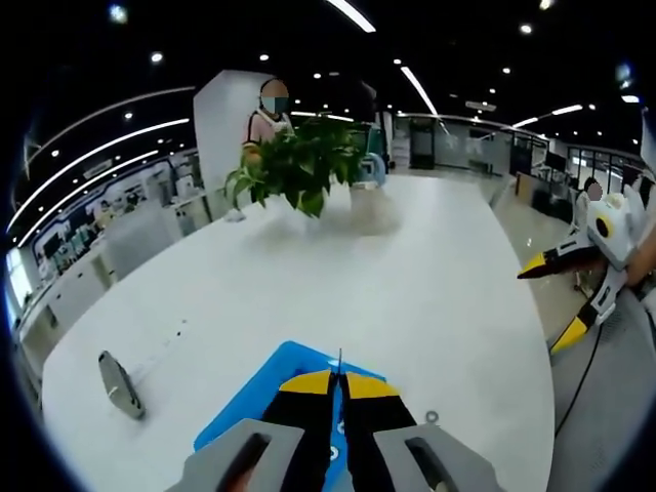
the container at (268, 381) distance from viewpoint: 20 centimetres
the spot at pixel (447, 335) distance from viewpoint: 27 centimetres
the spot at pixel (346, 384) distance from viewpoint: 9 centimetres
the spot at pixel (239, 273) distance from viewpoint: 47 centimetres
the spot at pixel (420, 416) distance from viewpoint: 18 centimetres
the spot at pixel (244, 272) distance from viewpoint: 47 centimetres
